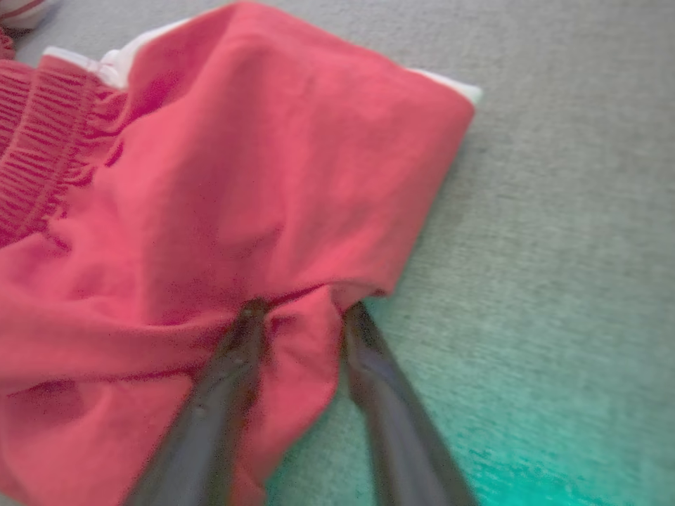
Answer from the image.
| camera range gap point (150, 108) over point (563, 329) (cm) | 2.8 |
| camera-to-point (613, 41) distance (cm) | 12.3 |
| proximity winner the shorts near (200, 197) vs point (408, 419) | point (408, 419) |
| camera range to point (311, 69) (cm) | 9.7 |
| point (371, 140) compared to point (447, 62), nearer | point (371, 140) |
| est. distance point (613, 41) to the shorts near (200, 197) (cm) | 14.1 |
